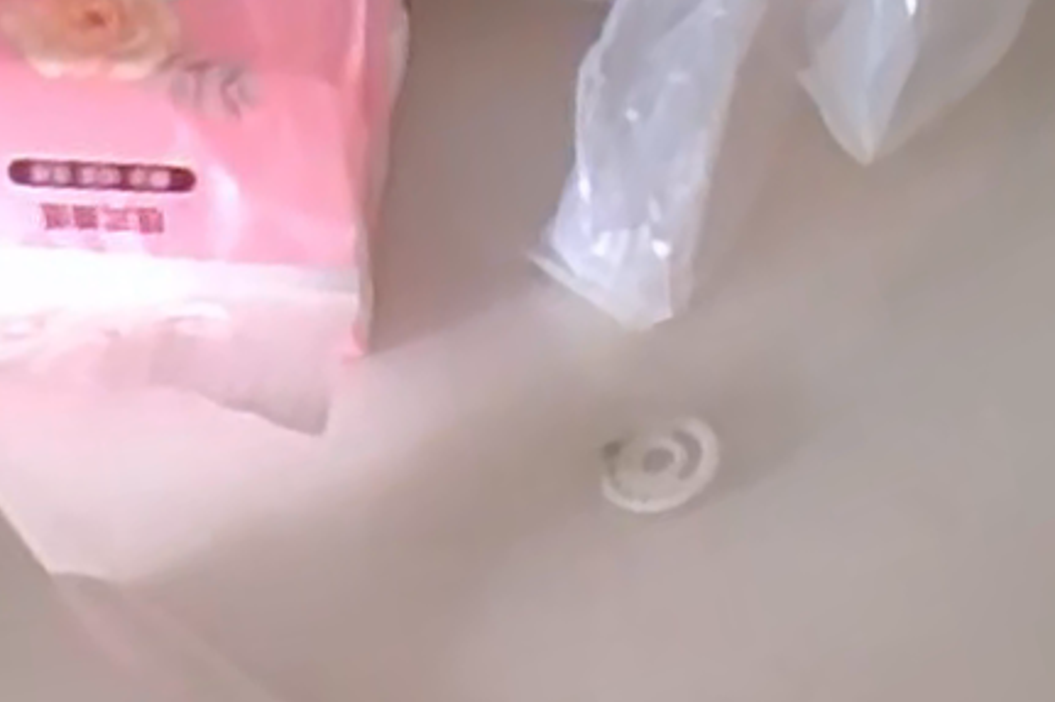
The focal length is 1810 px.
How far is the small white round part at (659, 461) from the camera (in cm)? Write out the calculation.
Edges: (600, 466), (719, 466)
Physical size ≈ 3.1 cm
Size in pixels = 719 - 600 = 119 px
Distance = focal length × physical size / size in pixels = 1810 × 3.1 / 119 = 47.2 cm
